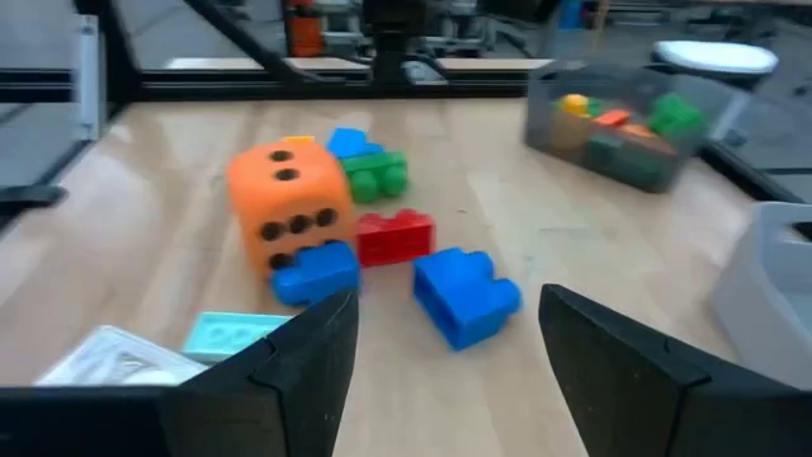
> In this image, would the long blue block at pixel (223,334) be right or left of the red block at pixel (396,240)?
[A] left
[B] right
A
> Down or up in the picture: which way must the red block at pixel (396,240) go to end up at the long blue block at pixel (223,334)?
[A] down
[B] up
A
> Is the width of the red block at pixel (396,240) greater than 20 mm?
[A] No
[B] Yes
B
